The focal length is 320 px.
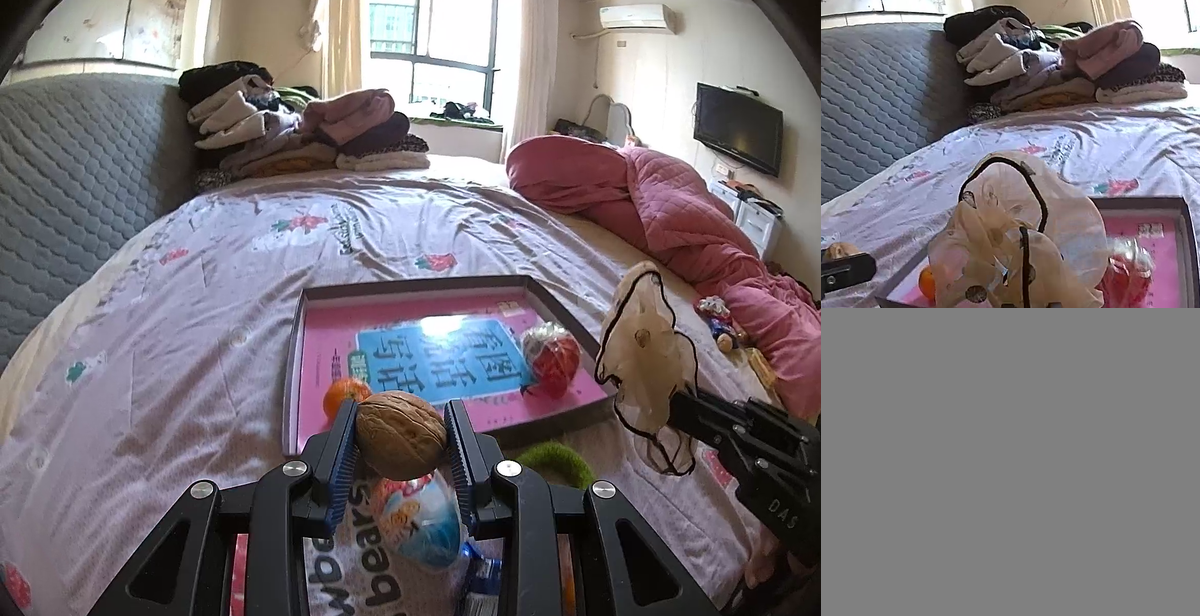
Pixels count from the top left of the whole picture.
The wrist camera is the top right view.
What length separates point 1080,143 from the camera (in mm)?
719

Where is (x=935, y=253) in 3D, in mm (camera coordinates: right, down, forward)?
(-32, 41, 127)

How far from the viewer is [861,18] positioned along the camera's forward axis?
4.359ft

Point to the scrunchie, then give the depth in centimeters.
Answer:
[1015,232], 11.7 centimeters

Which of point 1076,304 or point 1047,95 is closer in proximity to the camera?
point 1076,304

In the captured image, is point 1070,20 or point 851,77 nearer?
point 851,77

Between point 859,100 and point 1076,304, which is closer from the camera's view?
point 1076,304

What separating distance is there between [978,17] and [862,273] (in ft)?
5.080

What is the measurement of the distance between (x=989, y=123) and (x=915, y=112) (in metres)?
0.313

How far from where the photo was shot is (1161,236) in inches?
12.66

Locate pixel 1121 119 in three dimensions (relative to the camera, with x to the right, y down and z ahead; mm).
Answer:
(307, -107, 857)

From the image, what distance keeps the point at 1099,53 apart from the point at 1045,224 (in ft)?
4.140

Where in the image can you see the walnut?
[838, 252]

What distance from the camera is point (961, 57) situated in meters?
1.563

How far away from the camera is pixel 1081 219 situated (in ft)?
0.402

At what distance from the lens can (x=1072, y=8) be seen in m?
2.628

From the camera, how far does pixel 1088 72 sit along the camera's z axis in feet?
4.066

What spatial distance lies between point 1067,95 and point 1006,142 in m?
0.600

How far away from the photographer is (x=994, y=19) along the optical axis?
150.5 centimetres
